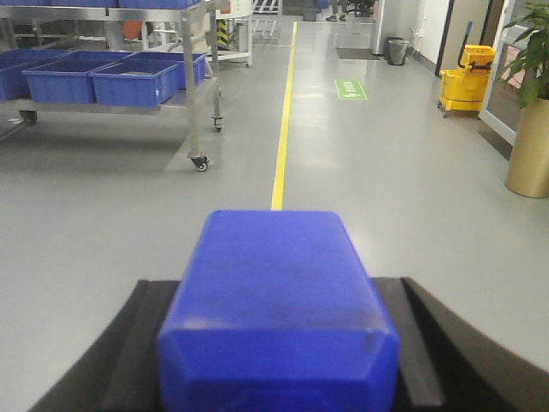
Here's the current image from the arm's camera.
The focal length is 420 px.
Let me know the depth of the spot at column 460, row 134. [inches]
123.1
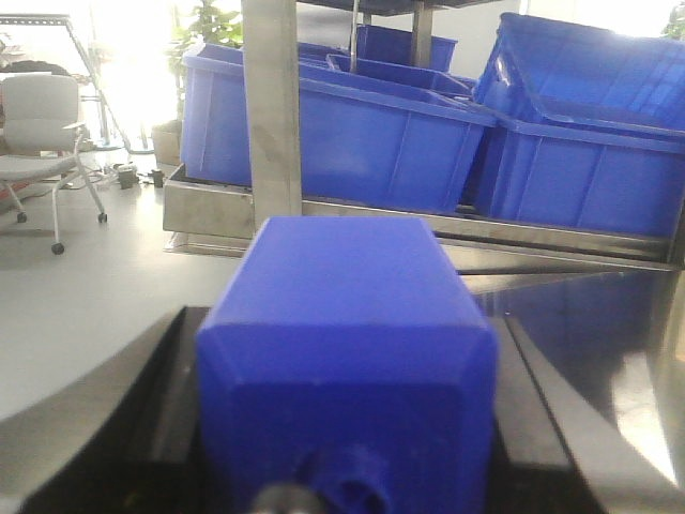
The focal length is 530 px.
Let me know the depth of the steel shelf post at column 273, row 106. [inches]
24.8
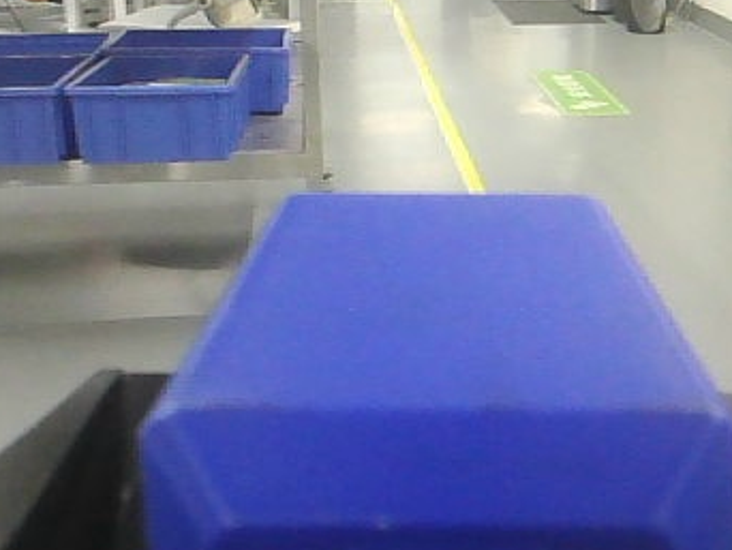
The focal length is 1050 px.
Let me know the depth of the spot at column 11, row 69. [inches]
89.0
